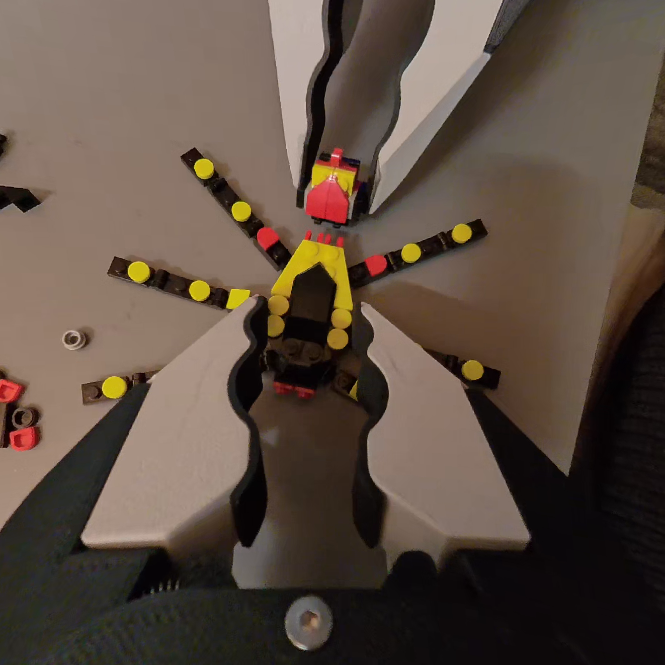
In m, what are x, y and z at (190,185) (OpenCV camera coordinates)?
(-0.063, -0.064, 0.178)

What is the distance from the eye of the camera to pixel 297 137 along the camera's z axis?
0.155m

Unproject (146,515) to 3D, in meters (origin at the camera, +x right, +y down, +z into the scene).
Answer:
(-0.031, 0.030, 0.064)

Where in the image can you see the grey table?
(43,73)

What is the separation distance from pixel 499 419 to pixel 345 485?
3.37 inches

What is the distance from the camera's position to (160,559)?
5.9 cm

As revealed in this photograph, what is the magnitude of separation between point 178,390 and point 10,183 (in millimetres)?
145

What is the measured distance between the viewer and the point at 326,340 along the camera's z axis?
5.93 inches

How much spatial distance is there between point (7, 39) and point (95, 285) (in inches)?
4.99

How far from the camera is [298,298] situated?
5.89 inches

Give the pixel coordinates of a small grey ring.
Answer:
(75,339)

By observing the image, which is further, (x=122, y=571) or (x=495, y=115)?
(x=495, y=115)

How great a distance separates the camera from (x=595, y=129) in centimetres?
22.0

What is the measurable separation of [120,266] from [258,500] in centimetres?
11.8

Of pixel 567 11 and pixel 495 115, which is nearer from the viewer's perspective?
pixel 495 115

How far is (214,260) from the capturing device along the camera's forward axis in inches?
6.73

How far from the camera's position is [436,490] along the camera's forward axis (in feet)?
0.232

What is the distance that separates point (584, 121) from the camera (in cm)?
22.0

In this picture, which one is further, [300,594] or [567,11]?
[567,11]
